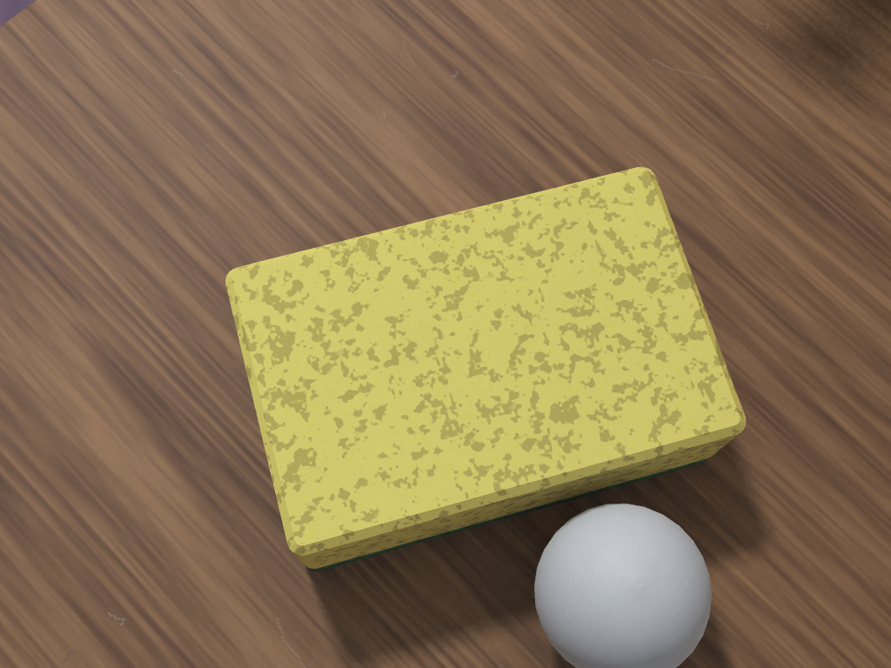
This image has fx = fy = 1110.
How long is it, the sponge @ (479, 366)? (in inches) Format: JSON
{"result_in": 4.5}

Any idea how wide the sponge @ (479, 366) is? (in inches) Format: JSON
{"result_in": 3.1}

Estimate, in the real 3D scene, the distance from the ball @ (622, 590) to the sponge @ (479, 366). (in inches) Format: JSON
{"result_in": 2.5}

